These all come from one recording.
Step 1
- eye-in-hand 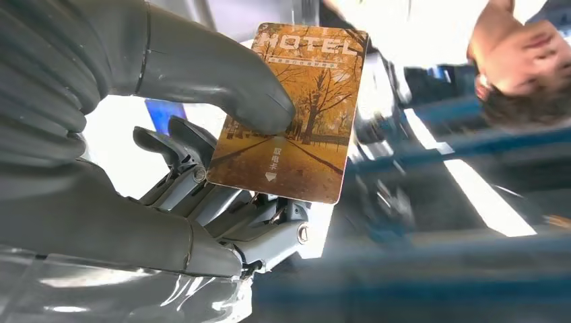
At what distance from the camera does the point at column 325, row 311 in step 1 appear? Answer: around 7 ft
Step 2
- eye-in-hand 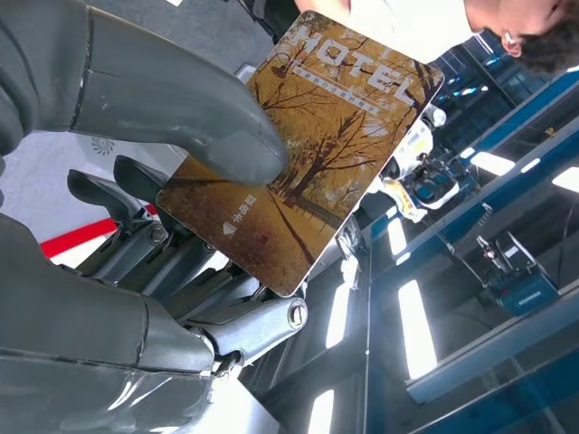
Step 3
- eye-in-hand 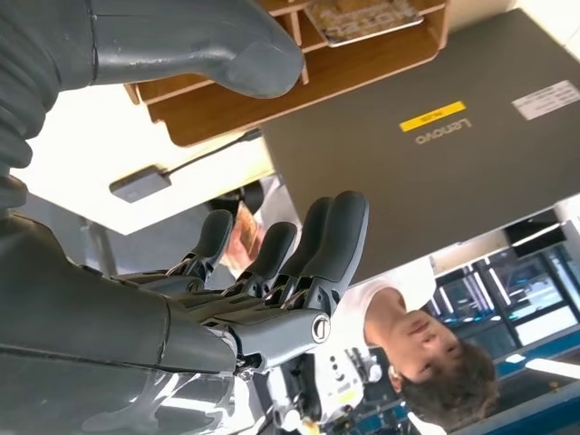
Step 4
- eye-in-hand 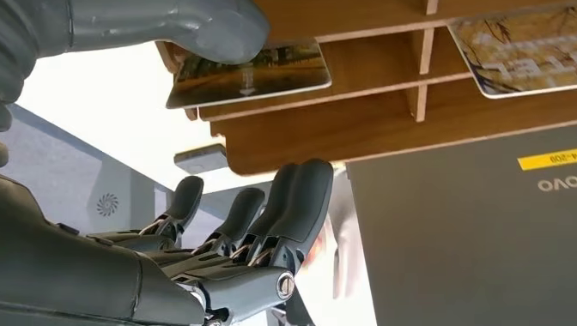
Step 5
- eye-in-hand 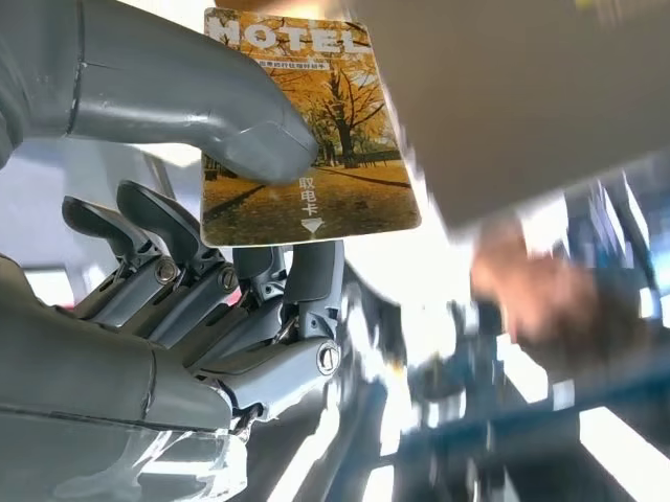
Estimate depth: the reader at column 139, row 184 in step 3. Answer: around 2 ft
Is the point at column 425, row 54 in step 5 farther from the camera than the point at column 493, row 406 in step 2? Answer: nope
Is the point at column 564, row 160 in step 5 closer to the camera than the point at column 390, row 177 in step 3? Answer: yep
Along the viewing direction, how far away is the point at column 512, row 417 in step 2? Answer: around 6 ft
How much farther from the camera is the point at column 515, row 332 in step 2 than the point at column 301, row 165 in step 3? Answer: 6 ft
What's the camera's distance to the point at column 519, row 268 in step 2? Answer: around 7 ft
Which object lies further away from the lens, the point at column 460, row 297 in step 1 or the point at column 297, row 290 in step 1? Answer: the point at column 297, row 290 in step 1
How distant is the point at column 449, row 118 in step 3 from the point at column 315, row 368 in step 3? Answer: around 6 ft
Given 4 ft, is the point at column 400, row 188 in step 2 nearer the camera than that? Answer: nope
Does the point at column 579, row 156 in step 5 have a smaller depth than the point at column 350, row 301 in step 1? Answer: yep
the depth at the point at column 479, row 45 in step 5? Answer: around 1 ft
